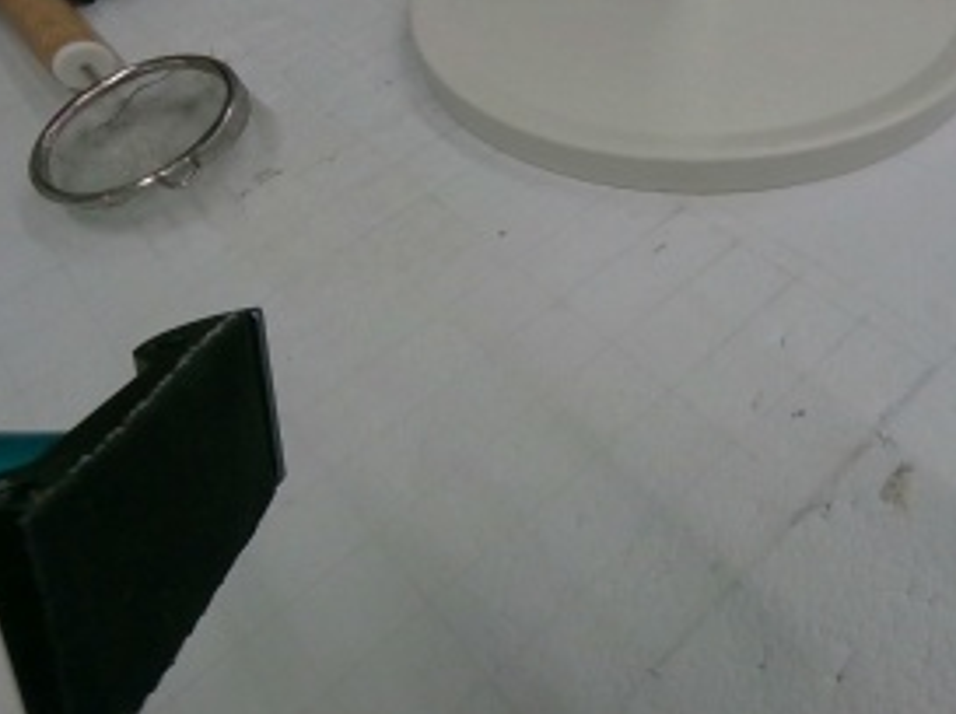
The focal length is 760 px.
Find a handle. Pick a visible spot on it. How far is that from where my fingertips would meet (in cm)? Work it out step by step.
Where the fingertips would meet: at (612, 348), depth ≈ 11.2 cm
Handle: at (61, 36), depth ≈ 27.4 cm
Forward = object depth − fingertip depth = 27.4 − 11.2 = 16.2 cm
Right of the fingertips ≈ -18.7 cm
Down from the fingertips ≈ -10.3 cm
Total distance = √(forward² + right² + down²) = √(16.2² + (-18.7)² + (-10.3)²) = 26.8 cm
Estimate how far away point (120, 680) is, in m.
0.062
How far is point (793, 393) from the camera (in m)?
0.175
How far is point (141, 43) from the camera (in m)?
0.302
